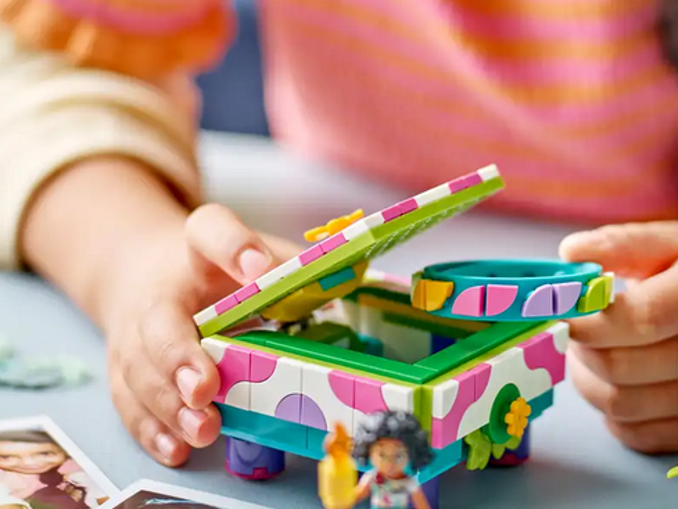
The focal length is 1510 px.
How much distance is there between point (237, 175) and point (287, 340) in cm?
50

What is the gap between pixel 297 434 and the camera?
2.03 feet

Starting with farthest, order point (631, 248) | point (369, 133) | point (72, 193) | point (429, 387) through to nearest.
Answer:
point (369, 133)
point (72, 193)
point (631, 248)
point (429, 387)

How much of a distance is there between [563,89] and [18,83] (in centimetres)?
37

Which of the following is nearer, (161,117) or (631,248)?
(631,248)

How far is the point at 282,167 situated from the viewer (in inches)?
45.5

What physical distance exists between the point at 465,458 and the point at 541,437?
0.07 meters

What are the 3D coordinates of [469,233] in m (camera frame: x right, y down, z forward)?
(0.09, -0.01, 1.00)

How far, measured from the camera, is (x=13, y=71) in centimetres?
103

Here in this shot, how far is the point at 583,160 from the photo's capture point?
1.06m

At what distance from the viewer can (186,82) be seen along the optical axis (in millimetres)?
1124

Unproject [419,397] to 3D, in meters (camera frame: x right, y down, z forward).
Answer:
(0.03, 0.05, 0.57)

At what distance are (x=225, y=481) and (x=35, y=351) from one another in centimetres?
20

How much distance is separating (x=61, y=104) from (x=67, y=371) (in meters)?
0.26

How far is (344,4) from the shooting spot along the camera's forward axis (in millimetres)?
1074

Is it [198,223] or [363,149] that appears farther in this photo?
[363,149]

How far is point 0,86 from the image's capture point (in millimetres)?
1019

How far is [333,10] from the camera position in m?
1.08

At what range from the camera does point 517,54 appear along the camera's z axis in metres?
1.03

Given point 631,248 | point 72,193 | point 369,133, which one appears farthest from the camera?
point 369,133

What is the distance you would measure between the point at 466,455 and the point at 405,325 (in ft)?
0.26

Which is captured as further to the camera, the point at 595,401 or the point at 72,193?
the point at 72,193

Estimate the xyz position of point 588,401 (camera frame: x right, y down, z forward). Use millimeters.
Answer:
(115, 68, 693)
